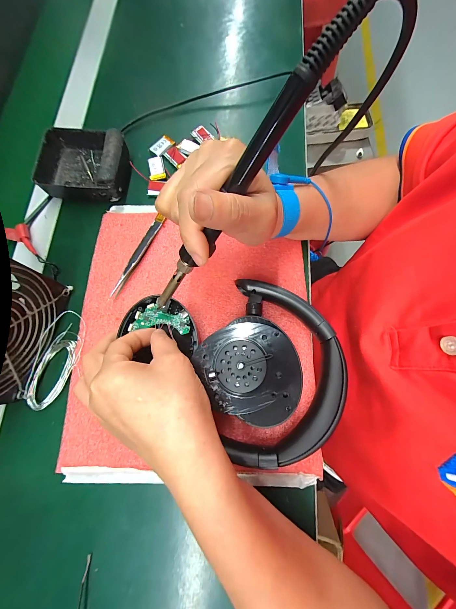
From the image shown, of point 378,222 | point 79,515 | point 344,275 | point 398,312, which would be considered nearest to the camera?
point 398,312

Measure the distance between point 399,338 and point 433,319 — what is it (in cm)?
2.6

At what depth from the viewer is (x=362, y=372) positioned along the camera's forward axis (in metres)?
0.218

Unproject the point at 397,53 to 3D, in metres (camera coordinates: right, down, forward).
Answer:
(0.091, -0.134, 0.131)

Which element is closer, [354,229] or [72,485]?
[72,485]

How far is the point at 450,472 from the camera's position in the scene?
0.455 ft

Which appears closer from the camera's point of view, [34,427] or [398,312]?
[398,312]

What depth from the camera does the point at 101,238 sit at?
0.277 metres

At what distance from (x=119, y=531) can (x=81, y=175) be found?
378 mm

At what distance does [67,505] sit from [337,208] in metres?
0.368

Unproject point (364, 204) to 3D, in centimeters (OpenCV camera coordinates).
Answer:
(13.8, -10.1, 24.8)

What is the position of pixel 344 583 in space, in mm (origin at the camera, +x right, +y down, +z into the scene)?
(78, 187, 165)

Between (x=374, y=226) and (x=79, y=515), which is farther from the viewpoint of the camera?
(x=374, y=226)

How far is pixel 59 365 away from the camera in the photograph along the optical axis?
0.250 metres

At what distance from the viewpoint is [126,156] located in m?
0.305

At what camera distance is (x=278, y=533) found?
15.0cm

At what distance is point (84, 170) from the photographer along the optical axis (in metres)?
0.307

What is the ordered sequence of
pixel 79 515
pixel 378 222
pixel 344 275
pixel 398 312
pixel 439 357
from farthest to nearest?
pixel 344 275, pixel 378 222, pixel 79 515, pixel 398 312, pixel 439 357

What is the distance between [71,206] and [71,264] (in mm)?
77

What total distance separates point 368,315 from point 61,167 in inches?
15.44

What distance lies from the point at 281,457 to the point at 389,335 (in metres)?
0.129

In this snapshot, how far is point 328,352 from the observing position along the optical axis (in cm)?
21.4

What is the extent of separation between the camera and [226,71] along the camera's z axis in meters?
0.353
